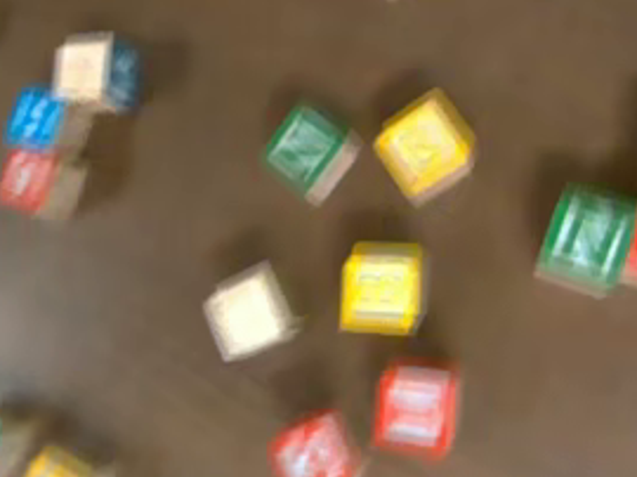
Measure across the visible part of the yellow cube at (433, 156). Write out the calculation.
Physical size ≈ 3.9 cm
Opposite edges: (401, 111), (452, 182)
Size in pixels = √((452 - 401)² + (182 - 111)²) = 87 px
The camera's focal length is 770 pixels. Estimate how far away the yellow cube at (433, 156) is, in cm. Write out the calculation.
Depth = focal length × physical size / size in pixels = 770 × 3.9 / 87 = 34.5 cm
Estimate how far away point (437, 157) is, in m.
0.338
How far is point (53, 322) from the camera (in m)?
0.422
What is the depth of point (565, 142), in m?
0.347
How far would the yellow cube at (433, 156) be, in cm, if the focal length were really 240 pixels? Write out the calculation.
Depth = focal length × physical size / size in pixels = 240 × 3.9 / 87 = 10.8 cm
